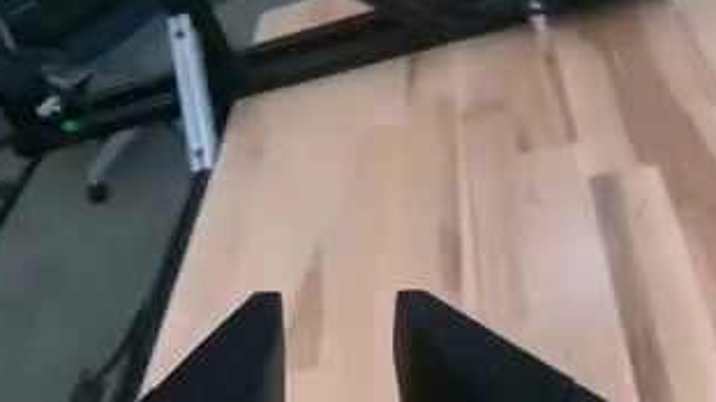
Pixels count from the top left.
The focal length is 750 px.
Given the point at [650, 380] and the point at [423, 377], return the one farther from the camera.
=> The point at [650, 380]
What's the camera's distance to the point at [414, 135]? Roughly is fine.
=> 630 mm
Find which of the point at [179, 49] and the point at [347, 317] lies farther from the camera.
=> The point at [179, 49]
So how far away from us is the point at [677, 149] in this picture? Roughly is fine.
=> 522 mm
